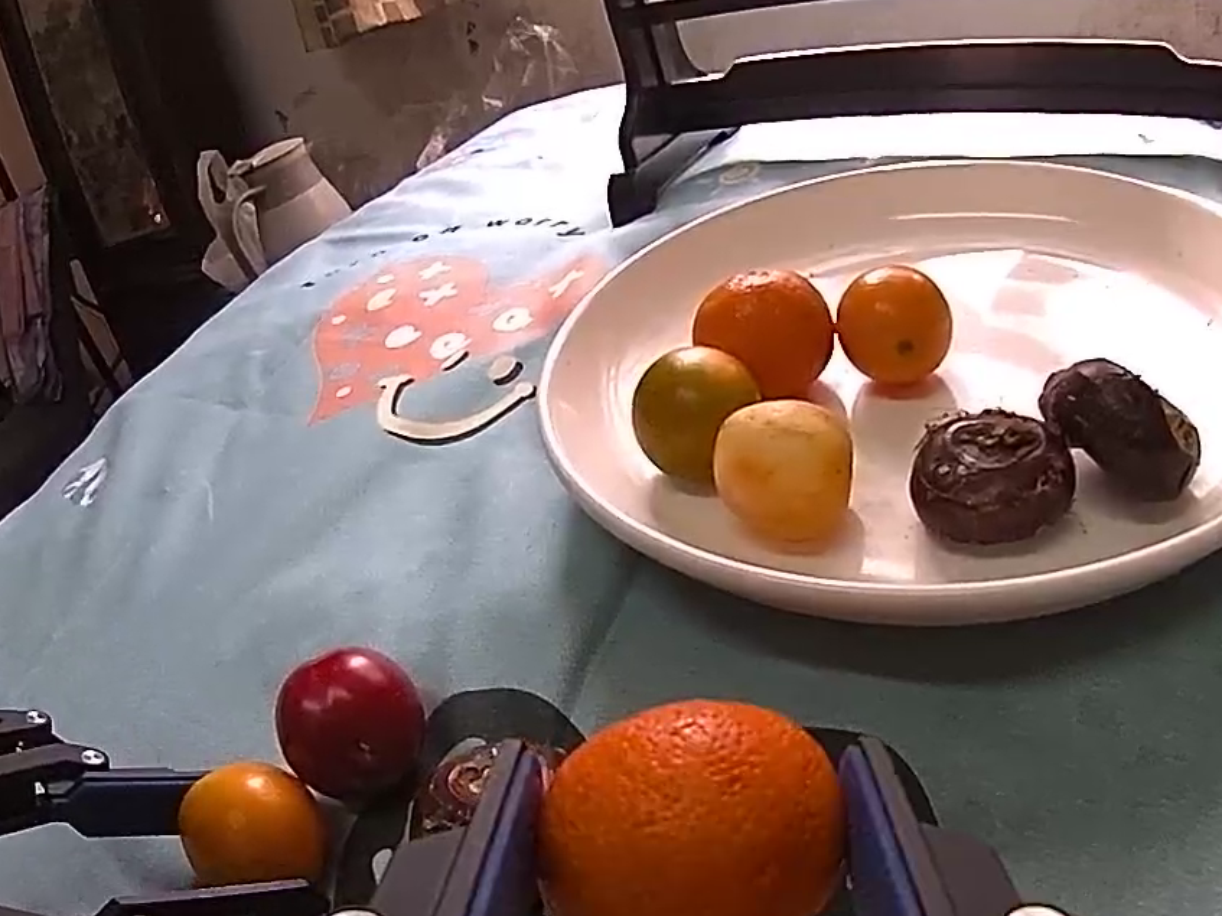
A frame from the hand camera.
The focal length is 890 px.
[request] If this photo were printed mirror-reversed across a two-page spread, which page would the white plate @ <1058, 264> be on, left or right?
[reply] left
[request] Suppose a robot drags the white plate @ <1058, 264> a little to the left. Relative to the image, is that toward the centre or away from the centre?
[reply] toward the centre
